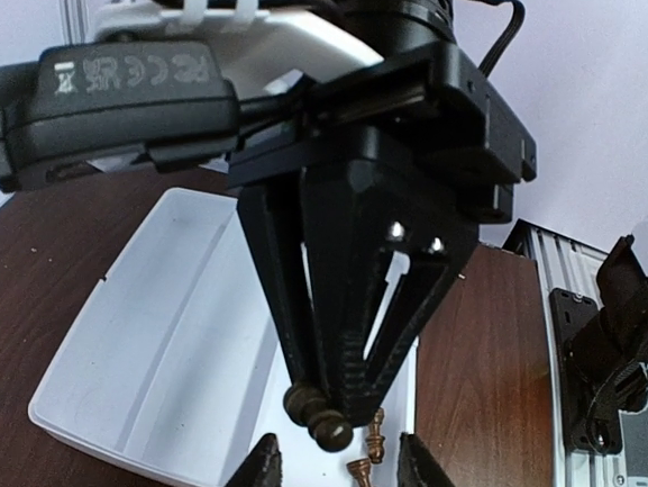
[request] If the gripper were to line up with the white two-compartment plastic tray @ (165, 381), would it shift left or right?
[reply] left
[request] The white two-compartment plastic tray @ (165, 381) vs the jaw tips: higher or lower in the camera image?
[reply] higher
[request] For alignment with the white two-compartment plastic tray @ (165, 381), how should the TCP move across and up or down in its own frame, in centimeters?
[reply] 13.8 cm to the left; 11.4 cm down
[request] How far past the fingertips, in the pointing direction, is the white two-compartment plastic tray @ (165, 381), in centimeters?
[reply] 13.7 cm
